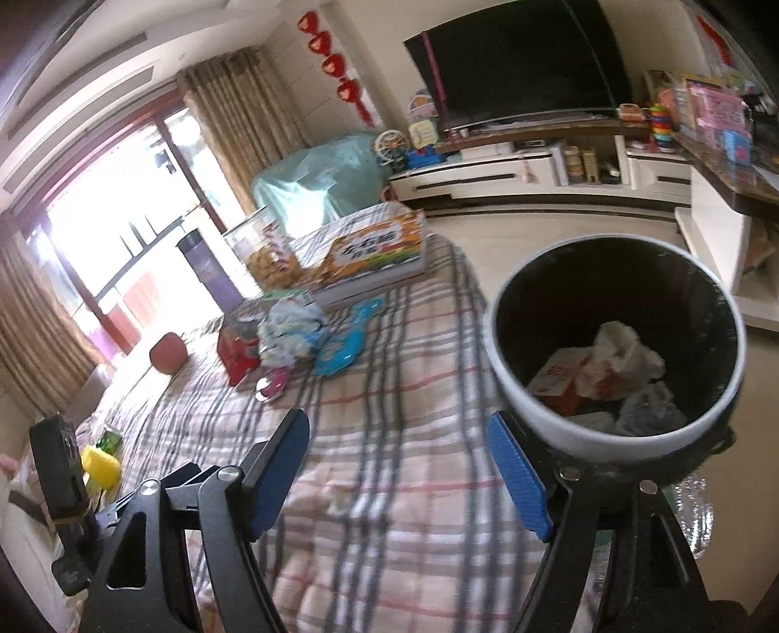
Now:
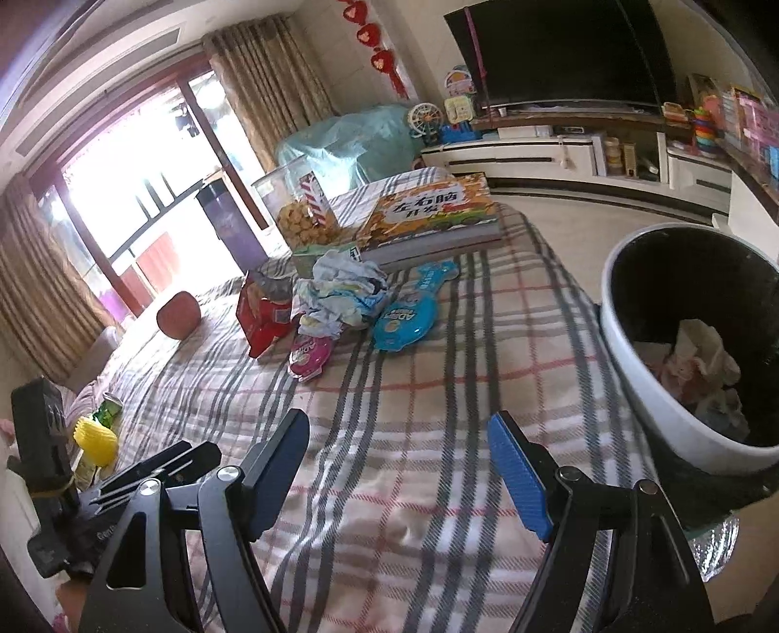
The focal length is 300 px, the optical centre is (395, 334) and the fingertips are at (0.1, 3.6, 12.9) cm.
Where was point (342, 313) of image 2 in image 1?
[293, 348]
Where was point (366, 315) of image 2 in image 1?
[313, 347]
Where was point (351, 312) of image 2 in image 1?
[300, 347]
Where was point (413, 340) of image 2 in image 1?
[342, 365]
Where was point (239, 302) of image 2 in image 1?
[218, 341]
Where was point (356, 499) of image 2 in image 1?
[300, 483]
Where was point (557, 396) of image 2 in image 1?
[441, 401]
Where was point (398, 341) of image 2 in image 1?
[332, 367]
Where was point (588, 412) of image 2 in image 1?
[462, 412]
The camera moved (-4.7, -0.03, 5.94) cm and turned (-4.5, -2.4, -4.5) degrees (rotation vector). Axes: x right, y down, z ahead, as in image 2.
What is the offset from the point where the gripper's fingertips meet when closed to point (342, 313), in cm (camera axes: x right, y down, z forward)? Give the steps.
Match in image 1: (293, 348)
Lens distortion: too large to triangulate
Estimated depth ≈ 21.7 cm
Right of the camera = (x - centre x) · depth / focal length = (342 - 395) · 21.7 / 300 = -3.8 cm
Down from the camera = (y - centre y) · depth / focal length = (313 - 334) · 21.7 / 300 = -1.5 cm
Offset = (right, down, depth) - fingertips = (-3.8, -1.5, 21.7) - (0.1, 3.6, 12.9) = (-3.9, -5.1, 8.8) cm
Between the fingers? no
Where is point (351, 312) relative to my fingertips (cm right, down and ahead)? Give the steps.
Match in image 1: (300, 347)
Lens distortion: too large to triangulate
Estimated depth ≈ 22.6 cm
Right of the camera = (x - centre x) · depth / focal length = (351 - 395) · 22.6 / 300 = -3.3 cm
Down from the camera = (y - centre y) · depth / focal length = (312 - 334) · 22.6 / 300 = -1.7 cm
Offset = (right, down, depth) - fingertips = (-3.3, -1.7, 22.6) - (0.1, 3.6, 12.9) = (-3.4, -5.3, 9.7) cm
Between the fingers? no
